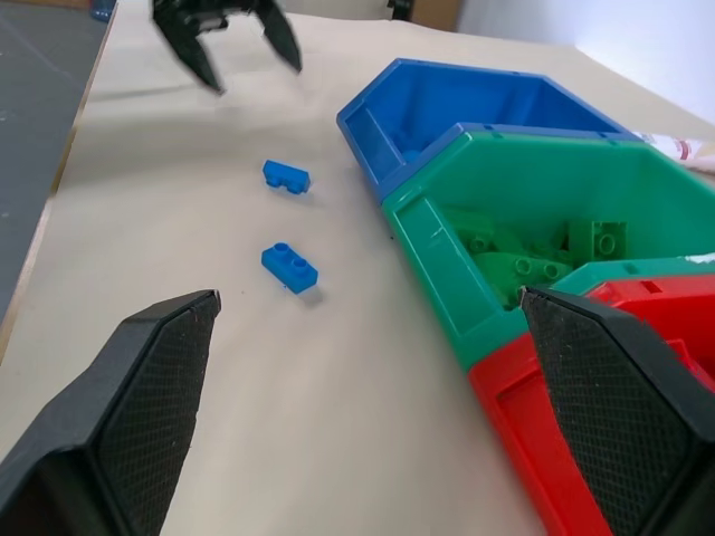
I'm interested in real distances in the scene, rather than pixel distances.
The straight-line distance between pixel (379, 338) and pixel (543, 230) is 6 inches.
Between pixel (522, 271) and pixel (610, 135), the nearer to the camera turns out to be pixel (522, 271).
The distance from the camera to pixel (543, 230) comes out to 12 inches.
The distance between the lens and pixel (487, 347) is 8 inches.
